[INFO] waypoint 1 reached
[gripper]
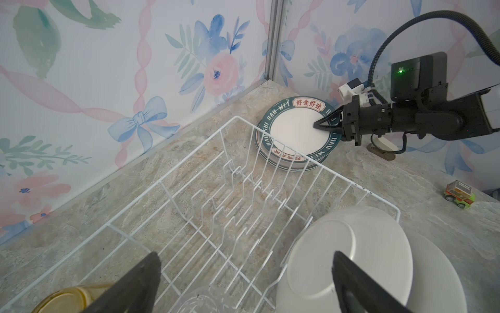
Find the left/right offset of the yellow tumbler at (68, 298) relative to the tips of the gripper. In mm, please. left 202 mm
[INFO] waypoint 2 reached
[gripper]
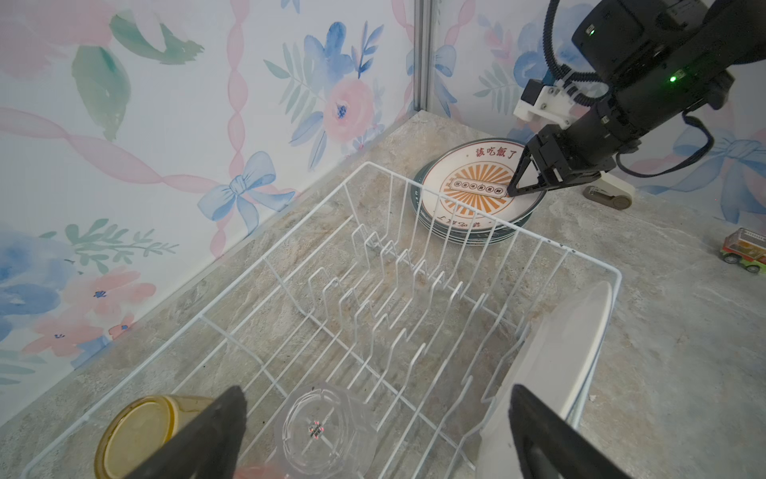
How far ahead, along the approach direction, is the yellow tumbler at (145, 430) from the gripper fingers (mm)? 79 mm
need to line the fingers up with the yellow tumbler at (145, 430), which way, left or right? left
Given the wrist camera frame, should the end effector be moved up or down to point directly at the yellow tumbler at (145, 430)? down
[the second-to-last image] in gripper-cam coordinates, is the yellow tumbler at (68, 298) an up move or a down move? down
